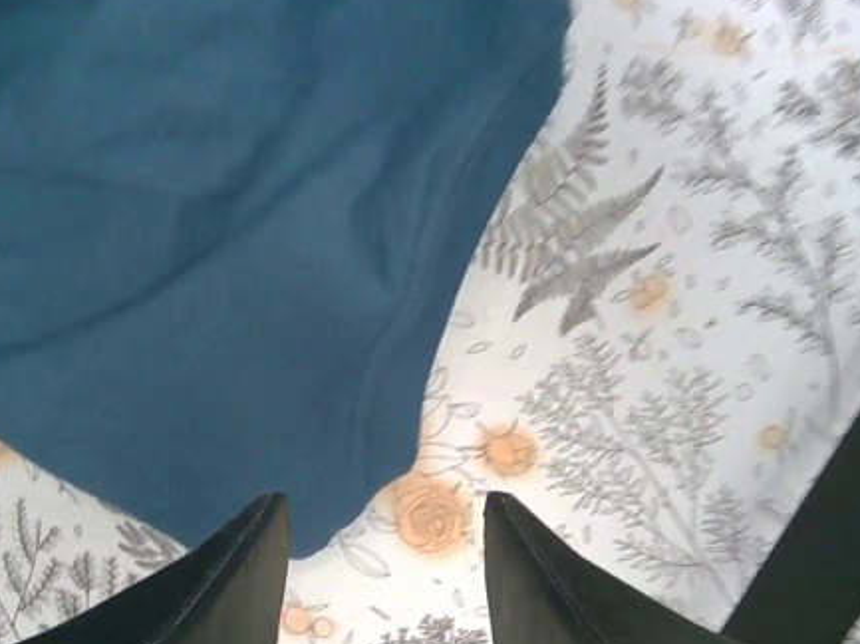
Input: Is the t-shirt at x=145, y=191 at a distance of less than 70 millimetres from the tips of the gripper fingers?
Output: no
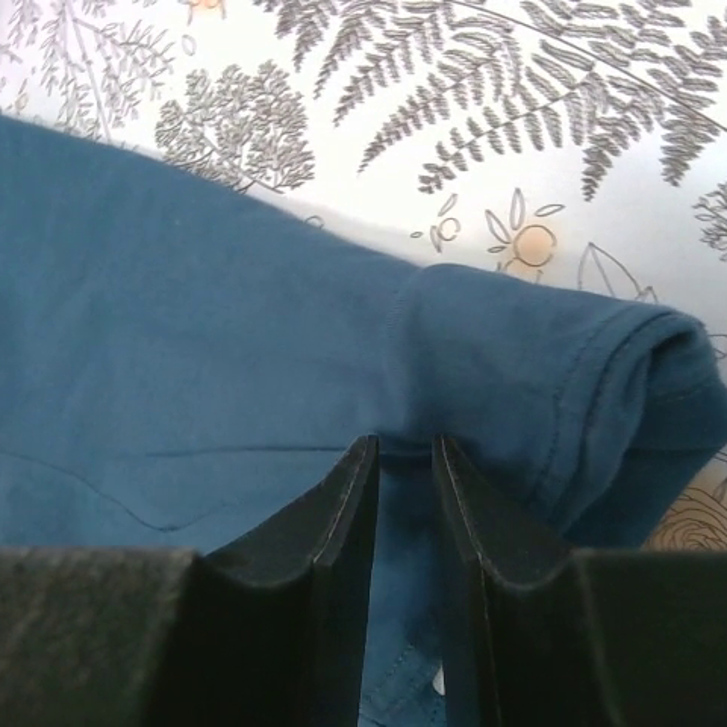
Input: Is the dark teal t-shirt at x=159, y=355 at a distance of less than 200 millimetres from the tips of the gripper fingers?
Output: yes
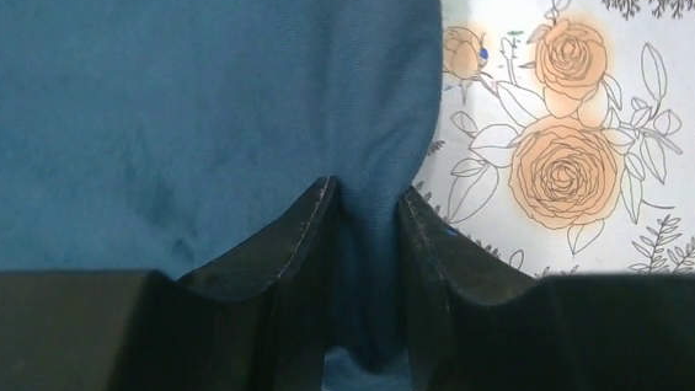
Input: Is the cloth at x=213, y=21 at a distance of less than 200 millimetres from the tips of the gripper fingers?
Output: yes
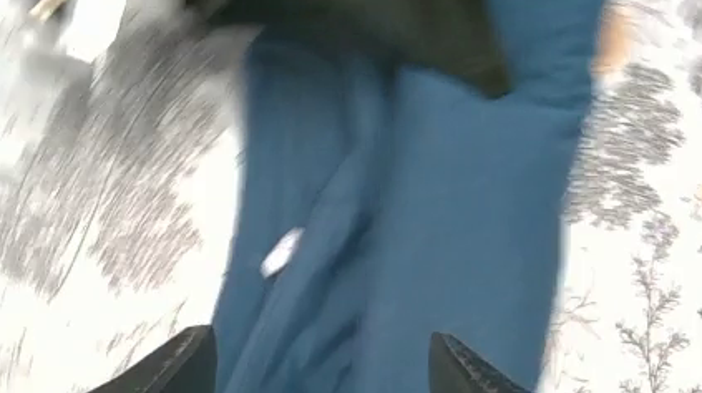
Input: Is the small white tag at x=277, y=259 at a distance of less than 300 millimetres from the tips of the gripper fingers?
Output: yes
